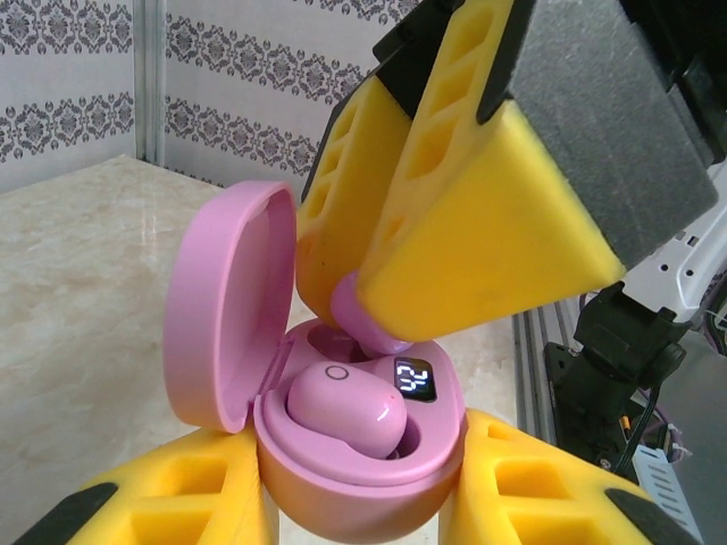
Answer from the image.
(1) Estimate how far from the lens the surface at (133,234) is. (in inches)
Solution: 23.0 inches
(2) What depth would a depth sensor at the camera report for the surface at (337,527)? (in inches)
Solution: 2.9 inches
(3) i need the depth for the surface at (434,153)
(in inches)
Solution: 3.0 inches
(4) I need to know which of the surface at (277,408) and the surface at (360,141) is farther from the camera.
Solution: The surface at (360,141)
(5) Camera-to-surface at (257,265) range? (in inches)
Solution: 3.8 inches
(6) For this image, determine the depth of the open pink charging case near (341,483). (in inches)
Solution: 2.8 inches
